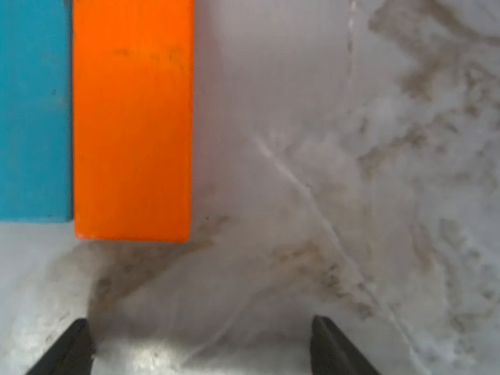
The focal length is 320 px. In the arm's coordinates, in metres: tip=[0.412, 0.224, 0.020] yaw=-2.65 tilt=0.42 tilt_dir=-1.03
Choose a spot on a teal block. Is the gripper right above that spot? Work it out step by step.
Teal block: at (9, 56)
Where the gripper would land: (205, 331)
Error right in the picture ≈ -0.048 m
Error up in the picture ≈ 0.072 m
Picture right, in the arm's axes = (cos(yaw), sin(yaw)) = (cos(-2.65), sin(-2.65)) = (-0.882, -0.472)
Picture up, in the arm's axes = (-sin(yaw), cos(yaw)) = (0.472, -0.882)
Move = error right * picture right + error up * picture up = -0.048 * (-0.882, -0.472) + 0.072 * (0.472, -0.882) = (0.076, -0.041) m
New position = tip + move = (0.412, 0.224) + (0.076, -0.041) = (0.488, 0.183) m
Distance to move = sqrt(0.076^2 + (-0.041)^2) = 0.086 m
Lined up (within 0.02 m)? 0.086 >= 0.02, so no
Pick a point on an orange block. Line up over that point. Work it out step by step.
Orange block: at (132, 66)
Where the gripper would land: (205, 331)
Error right in the picture ≈ -0.018 m
Error up in the picture ≈ 0.071 m
Picture right, in the arm's axes = (cos(yaw), sin(yaw)) = (cos(-2.65), sin(-2.65)) = (-0.882, -0.472)
Picture up, in the arm's axes = (-sin(yaw), cos(yaw)) = (0.472, -0.882)
Move = error right * picture right + error up * picture up = -0.018 * (-0.882, -0.472) + 0.071 * (0.472, -0.882) = (0.049, -0.054) m
New position = tip + move = (0.412, 0.224) + (0.049, -0.054) = (0.461, 0.170) m
Distance to move = sqrt(0.049^2 + (-0.054)^2) = 0.073 m
Already lined up (within 0.02 m)? 0.073 >= 0.02, so no
